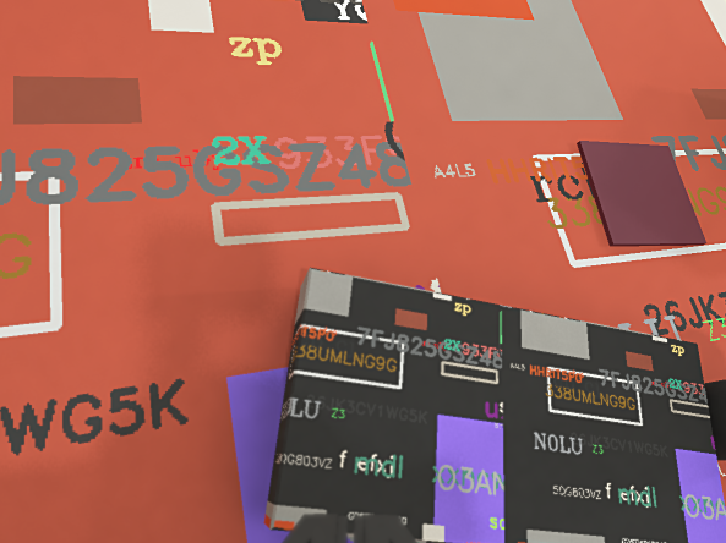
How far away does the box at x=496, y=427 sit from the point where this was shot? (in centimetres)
Estimated at 15.8 cm.
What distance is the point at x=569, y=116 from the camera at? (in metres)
The point at x=569, y=116 sits about 0.252 m away.
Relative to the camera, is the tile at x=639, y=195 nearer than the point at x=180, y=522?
no
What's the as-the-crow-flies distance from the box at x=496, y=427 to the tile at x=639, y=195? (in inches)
I get 5.9 in.
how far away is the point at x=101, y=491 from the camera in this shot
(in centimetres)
Estimated at 14.0 cm.
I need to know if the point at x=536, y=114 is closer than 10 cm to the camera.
no
